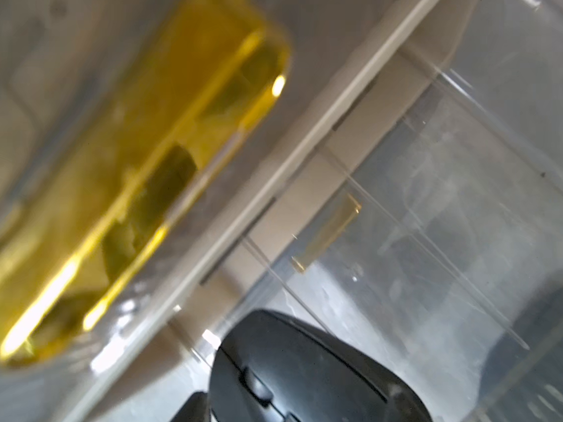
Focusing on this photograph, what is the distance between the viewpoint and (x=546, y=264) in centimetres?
20.4

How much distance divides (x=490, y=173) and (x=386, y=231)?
0.076 meters

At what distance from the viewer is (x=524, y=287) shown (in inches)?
8.12

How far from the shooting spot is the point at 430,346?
218 millimetres

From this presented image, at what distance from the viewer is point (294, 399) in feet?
0.420

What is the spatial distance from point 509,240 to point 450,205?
4.2cm

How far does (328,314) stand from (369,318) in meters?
0.029

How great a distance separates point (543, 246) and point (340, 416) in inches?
6.93

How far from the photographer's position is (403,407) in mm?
84

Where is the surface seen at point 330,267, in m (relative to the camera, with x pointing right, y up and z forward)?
(0.036, -0.039, 0.239)

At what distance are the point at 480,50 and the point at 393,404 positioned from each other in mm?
230

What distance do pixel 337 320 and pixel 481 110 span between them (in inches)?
6.58

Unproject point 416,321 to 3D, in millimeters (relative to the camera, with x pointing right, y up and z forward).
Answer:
(93, -71, 221)

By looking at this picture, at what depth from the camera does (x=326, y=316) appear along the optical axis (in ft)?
0.779

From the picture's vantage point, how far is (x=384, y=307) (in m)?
0.227

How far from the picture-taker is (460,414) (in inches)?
8.25

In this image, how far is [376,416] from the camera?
11.6 cm

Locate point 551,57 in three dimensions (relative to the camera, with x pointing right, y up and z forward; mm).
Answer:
(178, 93, 213)
